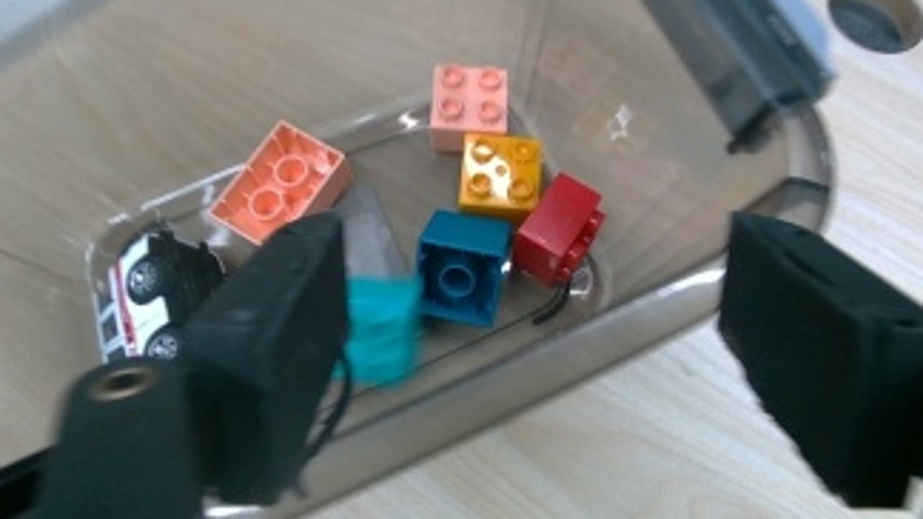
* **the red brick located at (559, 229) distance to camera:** 0.228m.
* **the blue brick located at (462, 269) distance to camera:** 0.236m.
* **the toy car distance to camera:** 0.206m.
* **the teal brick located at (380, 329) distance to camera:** 0.221m.
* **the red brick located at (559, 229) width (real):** 0.025m.
